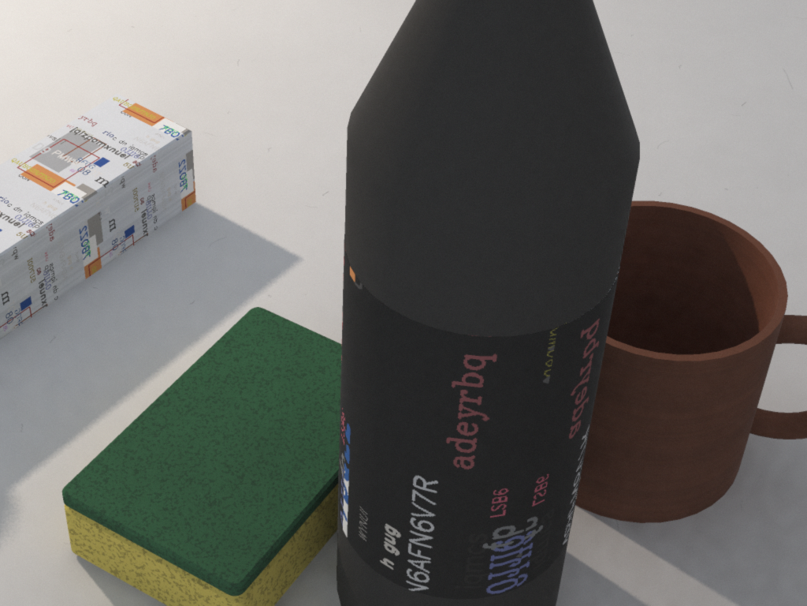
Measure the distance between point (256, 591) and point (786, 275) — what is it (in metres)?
0.29

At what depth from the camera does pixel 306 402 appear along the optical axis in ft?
1.71

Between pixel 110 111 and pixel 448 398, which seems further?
pixel 110 111

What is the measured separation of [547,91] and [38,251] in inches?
11.60

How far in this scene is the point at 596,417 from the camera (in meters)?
0.50

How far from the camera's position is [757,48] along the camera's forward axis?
77.3 centimetres

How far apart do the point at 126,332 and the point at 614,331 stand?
194mm

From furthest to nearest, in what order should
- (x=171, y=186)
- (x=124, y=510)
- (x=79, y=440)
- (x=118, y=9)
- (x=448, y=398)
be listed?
(x=118, y=9), (x=171, y=186), (x=79, y=440), (x=124, y=510), (x=448, y=398)

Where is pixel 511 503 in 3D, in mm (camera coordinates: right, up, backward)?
(31, -57, -425)

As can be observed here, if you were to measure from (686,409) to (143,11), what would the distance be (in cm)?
40.9

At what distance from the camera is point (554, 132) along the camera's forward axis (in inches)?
13.77

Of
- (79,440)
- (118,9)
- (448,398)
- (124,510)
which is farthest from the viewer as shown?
(118,9)

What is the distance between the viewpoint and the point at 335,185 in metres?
0.67

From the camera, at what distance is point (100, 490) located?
48.8cm

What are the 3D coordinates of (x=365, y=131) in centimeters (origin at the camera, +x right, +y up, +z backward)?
(-1.0, 4.3, -36.9)

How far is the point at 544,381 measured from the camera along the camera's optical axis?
39.5cm

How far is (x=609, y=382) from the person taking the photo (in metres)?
0.49

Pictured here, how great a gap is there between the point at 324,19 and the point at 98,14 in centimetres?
11.7

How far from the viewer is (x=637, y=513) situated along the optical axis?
526mm

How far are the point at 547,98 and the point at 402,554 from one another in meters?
0.16

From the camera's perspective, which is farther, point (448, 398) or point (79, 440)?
point (79, 440)

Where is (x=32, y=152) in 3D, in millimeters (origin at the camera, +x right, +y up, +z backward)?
(-153, 62, -611)

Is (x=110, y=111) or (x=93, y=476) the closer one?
(x=93, y=476)
